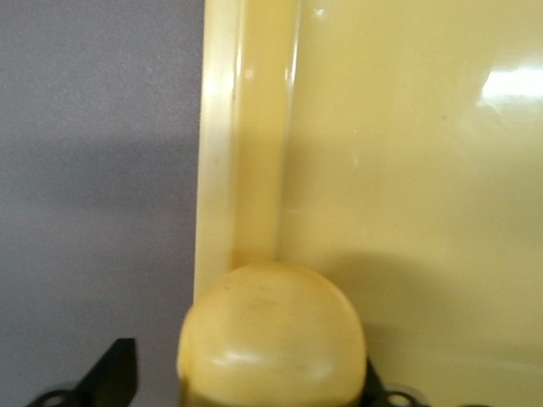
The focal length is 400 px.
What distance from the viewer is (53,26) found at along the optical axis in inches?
7.30

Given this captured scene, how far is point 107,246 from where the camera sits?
19.7 centimetres

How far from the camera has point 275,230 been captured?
0.171m

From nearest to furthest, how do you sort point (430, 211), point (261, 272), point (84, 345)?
point (261, 272), point (430, 211), point (84, 345)

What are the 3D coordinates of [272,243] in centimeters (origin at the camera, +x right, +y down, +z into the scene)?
(0.0, 1.8, 17.1)

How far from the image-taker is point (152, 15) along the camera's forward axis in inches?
6.69

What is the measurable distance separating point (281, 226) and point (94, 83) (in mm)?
110

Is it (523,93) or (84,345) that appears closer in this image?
(523,93)

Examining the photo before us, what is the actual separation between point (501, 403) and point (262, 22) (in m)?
0.178

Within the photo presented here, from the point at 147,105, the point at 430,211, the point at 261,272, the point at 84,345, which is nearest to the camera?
the point at 261,272

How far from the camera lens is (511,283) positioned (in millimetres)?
149

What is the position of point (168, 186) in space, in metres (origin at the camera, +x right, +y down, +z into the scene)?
(-0.047, -0.008, 0.181)

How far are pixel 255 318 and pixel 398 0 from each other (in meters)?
0.121

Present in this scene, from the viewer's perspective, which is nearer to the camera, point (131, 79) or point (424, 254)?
point (424, 254)

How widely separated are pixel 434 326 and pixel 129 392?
0.122 meters

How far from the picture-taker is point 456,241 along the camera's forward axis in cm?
15.2

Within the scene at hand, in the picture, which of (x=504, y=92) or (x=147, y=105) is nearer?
(x=504, y=92)

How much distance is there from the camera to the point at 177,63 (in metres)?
0.171

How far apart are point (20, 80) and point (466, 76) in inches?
7.96

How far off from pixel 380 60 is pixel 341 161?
3.9 centimetres

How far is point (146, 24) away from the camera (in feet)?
0.563

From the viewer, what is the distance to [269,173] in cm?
16.4

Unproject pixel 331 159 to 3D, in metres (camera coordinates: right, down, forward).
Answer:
(0.024, -0.017, 0.159)
